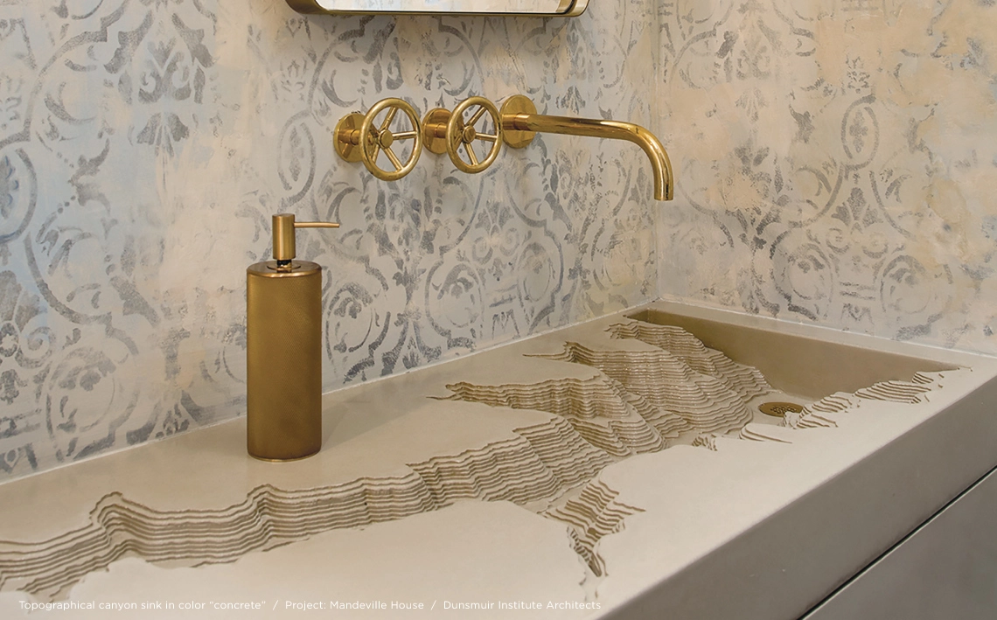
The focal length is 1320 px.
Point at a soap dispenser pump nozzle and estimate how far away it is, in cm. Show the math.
Position in the image: (289, 235)
Edges: (273, 249), (333, 221)
Size in the image = √((333 − 273)² + (249 − 221)²) = 66 px
True size ≈ 5.2 cm
Distance = focal length × true size / size in the image = 1320 × 5.2 / 66 = 104.0 cm
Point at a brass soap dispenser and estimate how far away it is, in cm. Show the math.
Position in the image: (284, 349)
Edges: (280, 458), (286, 213)
Size in the image = √((286 − 280)² + (458 − 213)²) = 245 px
True size ≈ 19.2 cm
Distance = focal length × true size / size in the image = 1320 × 19.2 / 245 = 103.4 cm
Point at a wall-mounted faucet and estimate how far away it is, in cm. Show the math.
Position in the image: (467, 134)
Edges: (335, 130), (664, 149)
Size in the image = √((664 − 335)² + (149 − 130)²) = 330 px
True size ≈ 30.2 cm
Distance = focal length × true size / size in the image = 1320 × 30.2 / 330 = 120.8 cm
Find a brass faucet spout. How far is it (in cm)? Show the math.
Position in the image: (593, 128)
Edges: (504, 111), (671, 164)
Size in the image = √((671 − 504)² + (164 − 111)²) = 175 px
True size ≈ 16.4 cm
Distance = focal length × true size / size in the image = 1320 × 16.4 / 175 = 123.7 cm
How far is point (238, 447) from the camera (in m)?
1.08
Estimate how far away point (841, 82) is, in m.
1.33
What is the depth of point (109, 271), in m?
1.05
